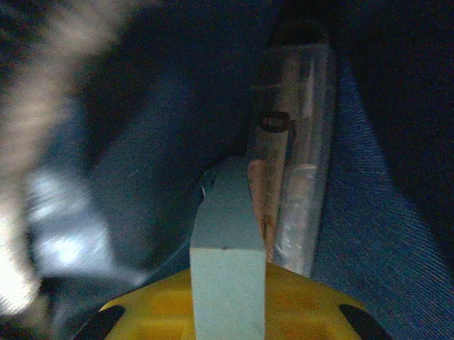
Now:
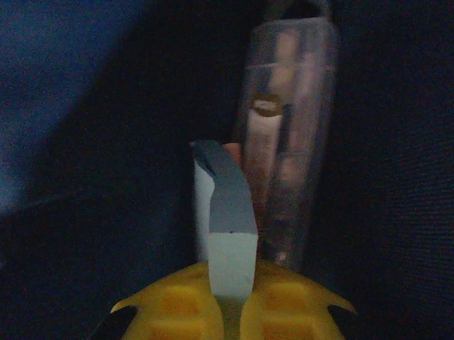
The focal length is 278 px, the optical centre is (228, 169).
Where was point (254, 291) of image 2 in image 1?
on the gripper
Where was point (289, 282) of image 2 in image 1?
on the gripper
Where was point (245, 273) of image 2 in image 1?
moved
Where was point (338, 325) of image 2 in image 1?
on the gripper
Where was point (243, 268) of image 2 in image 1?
moved
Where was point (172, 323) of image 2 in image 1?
on the gripper
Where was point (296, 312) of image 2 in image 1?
on the gripper
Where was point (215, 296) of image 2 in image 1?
on the gripper
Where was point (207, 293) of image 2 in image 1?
on the gripper
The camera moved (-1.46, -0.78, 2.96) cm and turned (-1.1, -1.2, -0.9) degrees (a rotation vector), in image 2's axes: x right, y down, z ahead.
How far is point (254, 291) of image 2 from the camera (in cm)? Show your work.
Same point in image 1: it moves with the camera, so can't triangulate
Depth by eye ≈ 7.0 cm
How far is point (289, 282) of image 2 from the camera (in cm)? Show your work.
Same point in image 1: it moves with the camera, so can't triangulate
Depth by eye ≈ 7.3 cm
